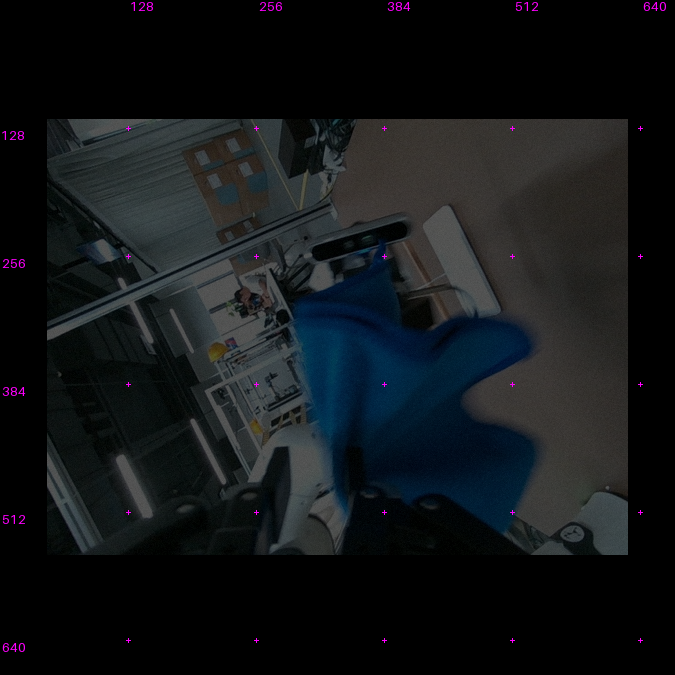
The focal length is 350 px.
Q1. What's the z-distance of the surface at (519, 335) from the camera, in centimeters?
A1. Approx. 17.3 cm.

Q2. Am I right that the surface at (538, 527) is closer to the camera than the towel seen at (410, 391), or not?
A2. No.

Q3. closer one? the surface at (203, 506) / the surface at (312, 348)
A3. The surface at (203, 506).

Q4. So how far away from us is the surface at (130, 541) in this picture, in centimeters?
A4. Approx. 9.4 cm.

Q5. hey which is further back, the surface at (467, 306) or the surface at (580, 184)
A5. The surface at (467, 306).

